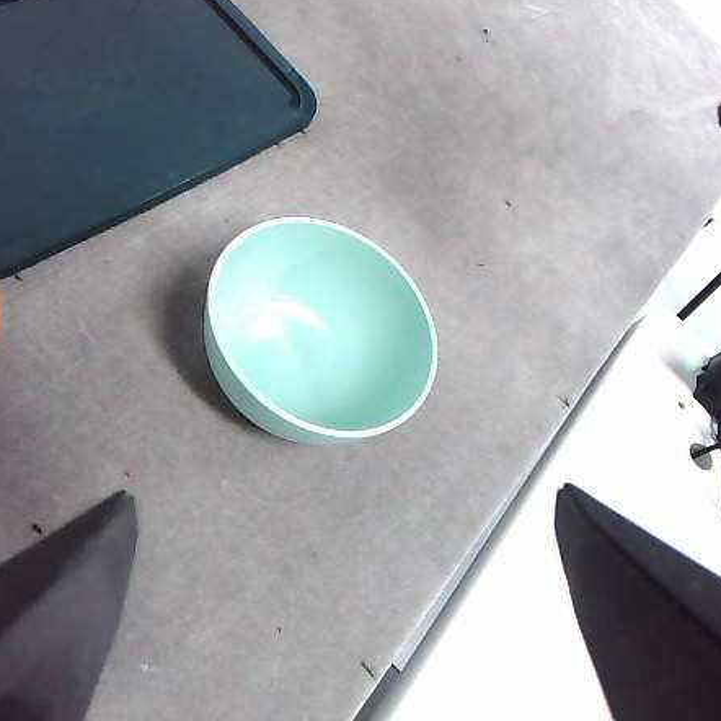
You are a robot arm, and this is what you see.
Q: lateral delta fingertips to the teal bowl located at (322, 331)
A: Just about 16mm to the left.
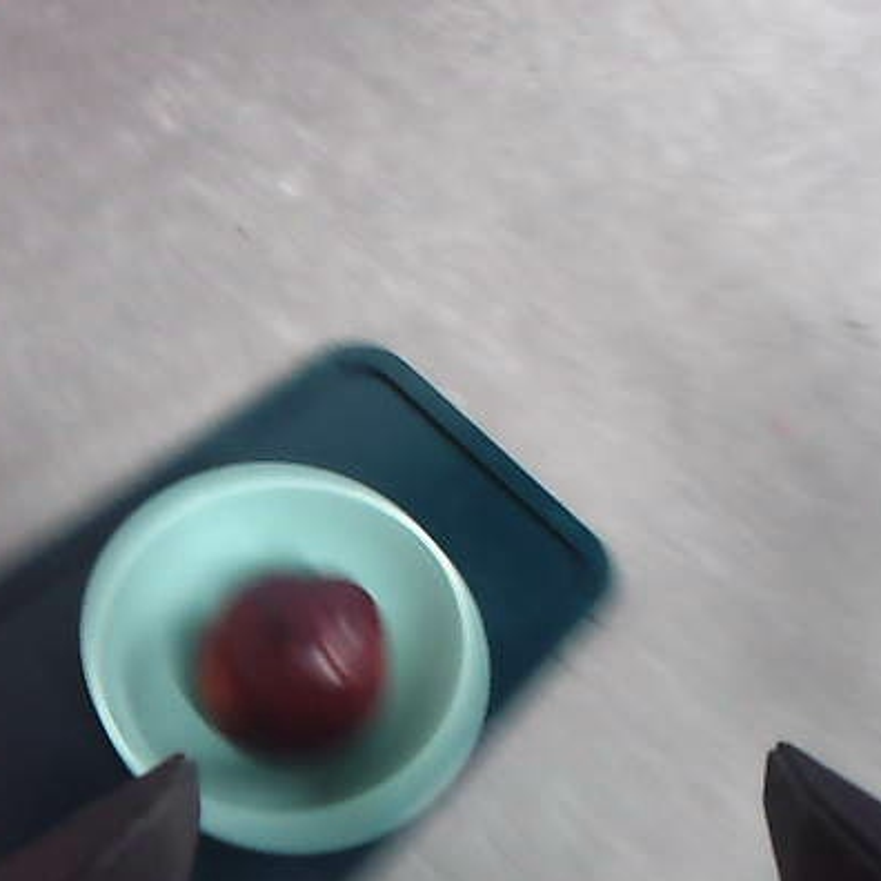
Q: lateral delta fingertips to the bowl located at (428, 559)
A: Just about 21mm to the left.
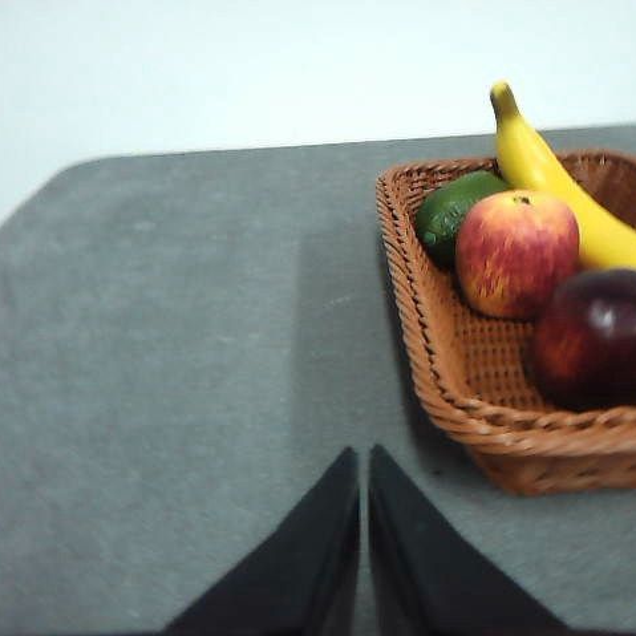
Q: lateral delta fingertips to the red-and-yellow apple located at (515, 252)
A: Just about 80mm to the right.
